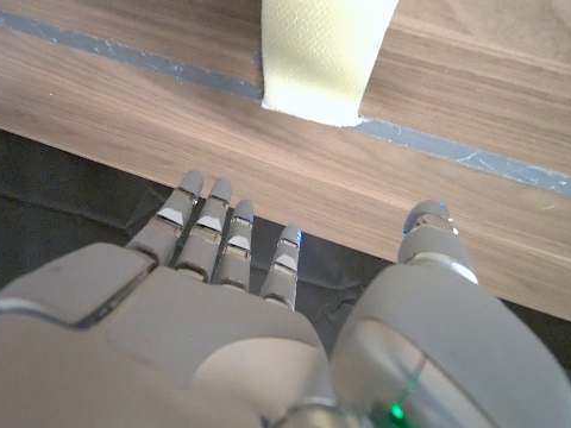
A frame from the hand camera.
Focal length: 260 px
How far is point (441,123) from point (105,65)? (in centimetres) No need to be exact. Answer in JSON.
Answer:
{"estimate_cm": 30}
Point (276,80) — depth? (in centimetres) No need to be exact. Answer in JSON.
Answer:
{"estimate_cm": 20}
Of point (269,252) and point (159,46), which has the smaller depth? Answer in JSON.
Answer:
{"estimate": "point (159,46)"}
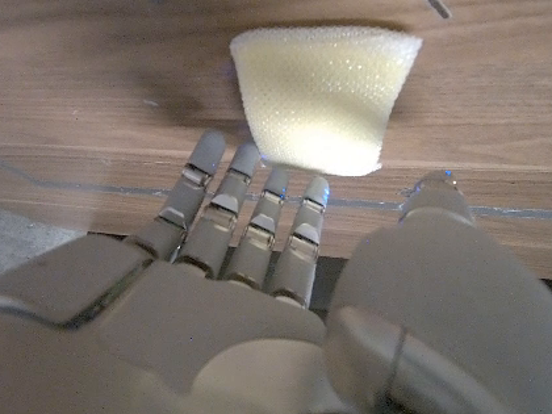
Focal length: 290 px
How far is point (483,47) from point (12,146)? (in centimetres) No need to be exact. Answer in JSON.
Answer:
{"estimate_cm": 36}
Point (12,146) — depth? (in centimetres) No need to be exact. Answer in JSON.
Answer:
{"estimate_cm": 26}
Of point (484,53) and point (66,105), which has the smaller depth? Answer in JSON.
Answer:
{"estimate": "point (484,53)"}
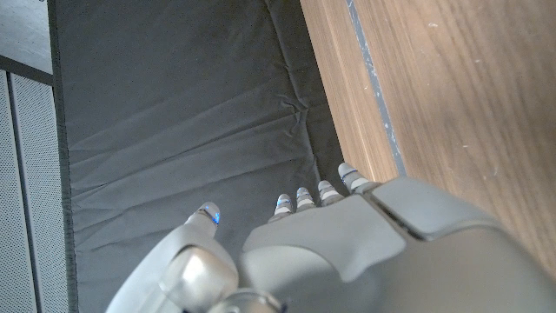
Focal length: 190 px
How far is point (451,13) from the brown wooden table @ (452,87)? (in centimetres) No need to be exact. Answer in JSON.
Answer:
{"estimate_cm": 4}
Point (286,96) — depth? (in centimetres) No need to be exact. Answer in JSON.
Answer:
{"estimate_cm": 53}
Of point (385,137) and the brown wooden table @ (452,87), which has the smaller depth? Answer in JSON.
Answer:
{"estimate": "brown wooden table @ (452,87)"}
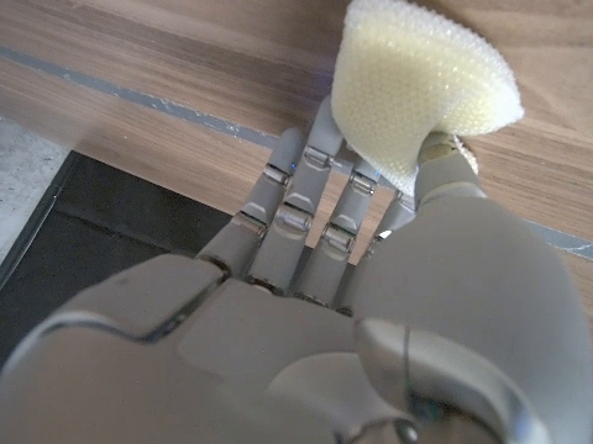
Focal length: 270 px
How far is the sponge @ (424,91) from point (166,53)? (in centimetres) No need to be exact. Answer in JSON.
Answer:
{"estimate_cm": 16}
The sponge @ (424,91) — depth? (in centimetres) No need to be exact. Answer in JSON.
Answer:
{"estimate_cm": 9}
